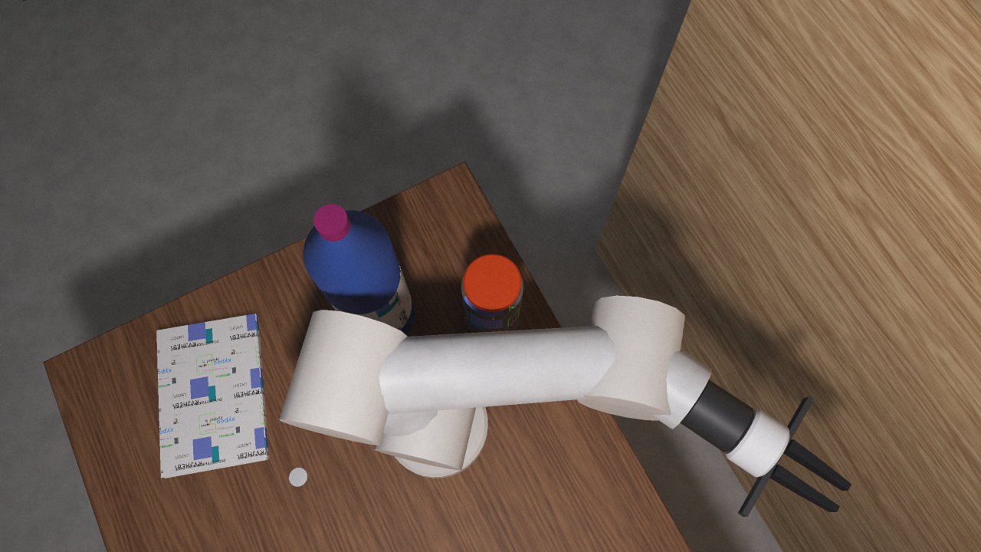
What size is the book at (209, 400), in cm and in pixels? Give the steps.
Real span ≈ 18.5 cm
Endpoints: (204, 322), (215, 469)
Span in the image = √((215 - 204)² + (469 - 322)²) = 147 px
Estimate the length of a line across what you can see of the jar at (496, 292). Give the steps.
Real span ≈ 6.6 cm
Endpoints: (462, 294), (523, 291)
Span in the image = √((523 - 462)² + (294 - 291)²) = 61 px
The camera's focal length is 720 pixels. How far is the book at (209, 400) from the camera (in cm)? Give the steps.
Depth = focal length · real span / span in the image = 720 · 18.5 / 147 = 90.6 cm
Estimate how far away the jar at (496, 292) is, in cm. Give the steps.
Depth = focal length · real span / span in the image = 720 · 6.6 / 61 = 77.9 cm
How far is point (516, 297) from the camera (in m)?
0.786
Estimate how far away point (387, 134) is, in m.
1.929
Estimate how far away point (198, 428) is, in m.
0.879
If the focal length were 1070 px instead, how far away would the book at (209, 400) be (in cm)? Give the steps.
Depth = focal length · real span / span in the image = 1070 · 18.5 / 147 = 134.7 cm
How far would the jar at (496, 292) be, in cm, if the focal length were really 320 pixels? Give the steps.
Depth = focal length · real span / span in the image = 320 · 6.6 / 61 = 34.6 cm
